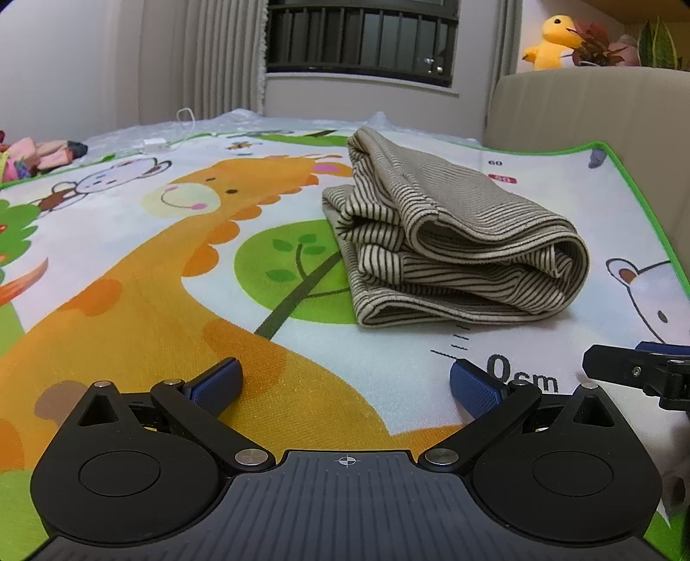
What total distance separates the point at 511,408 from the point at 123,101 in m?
2.152

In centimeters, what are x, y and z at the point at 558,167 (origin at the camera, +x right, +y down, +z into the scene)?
(42.0, -23.4, 50.6)

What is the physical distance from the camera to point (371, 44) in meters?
1.729

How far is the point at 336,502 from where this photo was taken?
4.8 centimetres

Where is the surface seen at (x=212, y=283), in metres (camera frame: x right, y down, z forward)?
(-0.087, -0.002, 0.198)

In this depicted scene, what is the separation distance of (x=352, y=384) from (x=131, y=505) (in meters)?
0.118

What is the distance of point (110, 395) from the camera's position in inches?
2.82

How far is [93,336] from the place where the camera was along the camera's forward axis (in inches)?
5.45

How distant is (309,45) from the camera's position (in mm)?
1774

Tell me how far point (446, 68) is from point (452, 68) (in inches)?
2.71

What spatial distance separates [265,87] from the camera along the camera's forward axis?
185.9 cm

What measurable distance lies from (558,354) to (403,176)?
147mm

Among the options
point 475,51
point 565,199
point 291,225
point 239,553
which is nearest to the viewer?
point 239,553

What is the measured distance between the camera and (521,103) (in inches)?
31.17

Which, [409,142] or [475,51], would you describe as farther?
[475,51]

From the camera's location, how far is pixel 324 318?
0.185m

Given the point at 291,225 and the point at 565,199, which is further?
the point at 565,199
